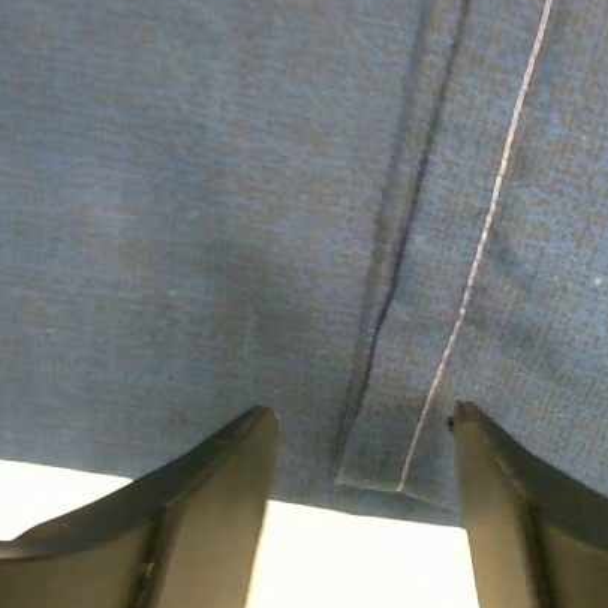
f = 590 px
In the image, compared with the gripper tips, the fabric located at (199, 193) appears higher.
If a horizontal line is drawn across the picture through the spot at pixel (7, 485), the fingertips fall above it.
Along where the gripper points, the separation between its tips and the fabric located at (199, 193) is 1.9 inches.
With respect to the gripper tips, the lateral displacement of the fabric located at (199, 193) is 1.7 inches to the left.
